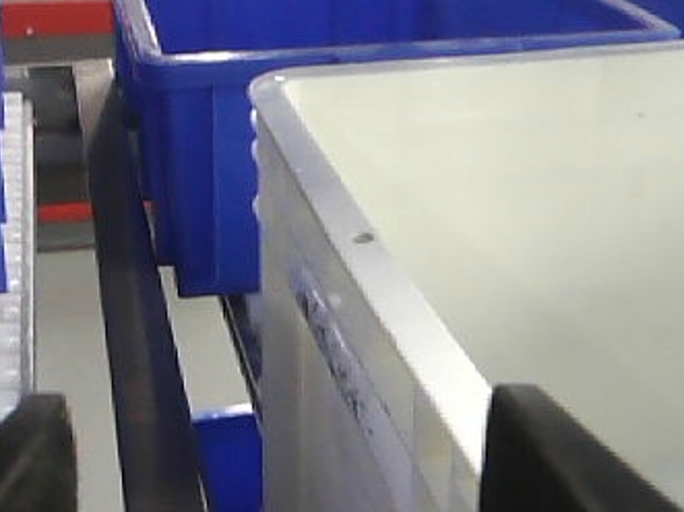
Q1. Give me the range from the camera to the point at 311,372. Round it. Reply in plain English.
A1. From the viewpoint of this photo, the point at 311,372 is 35 centimetres away.

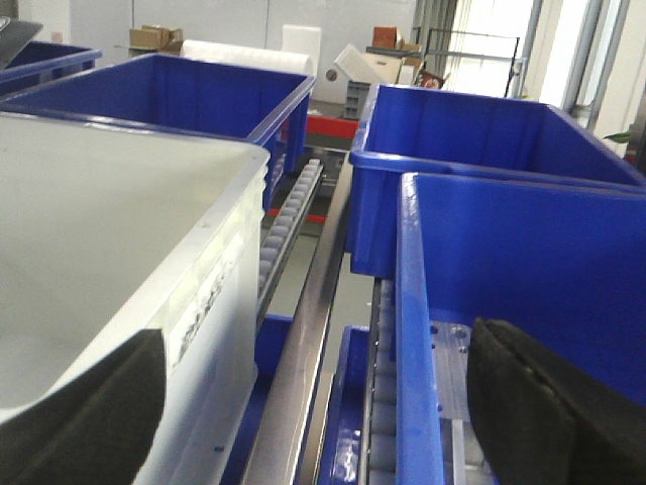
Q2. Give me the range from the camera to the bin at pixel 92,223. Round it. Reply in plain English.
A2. From the viewpoint of this photo, the bin at pixel 92,223 is 44 centimetres away.

